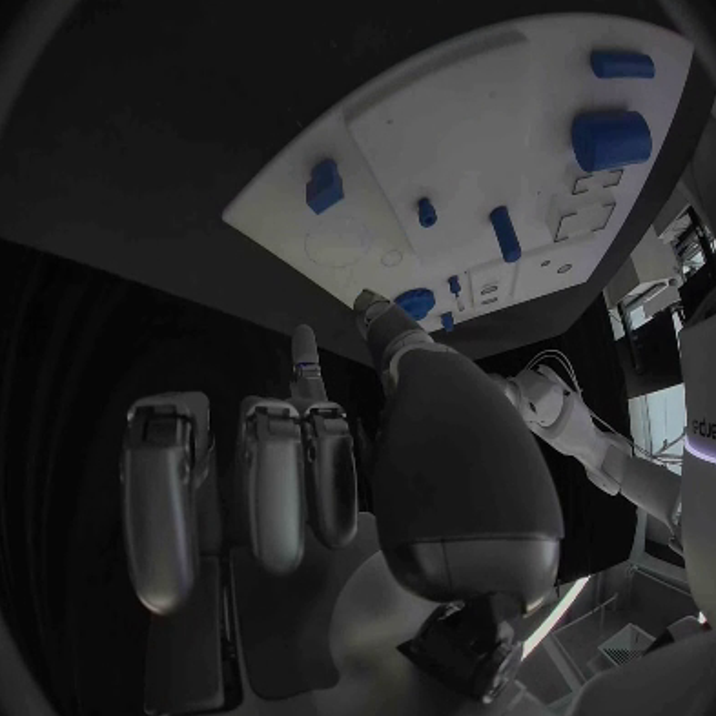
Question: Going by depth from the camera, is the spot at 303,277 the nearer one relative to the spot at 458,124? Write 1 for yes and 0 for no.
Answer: 0

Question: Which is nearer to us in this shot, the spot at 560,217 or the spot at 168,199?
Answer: The spot at 168,199, it seems.

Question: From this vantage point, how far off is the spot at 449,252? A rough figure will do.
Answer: 22 centimeters, roughly.

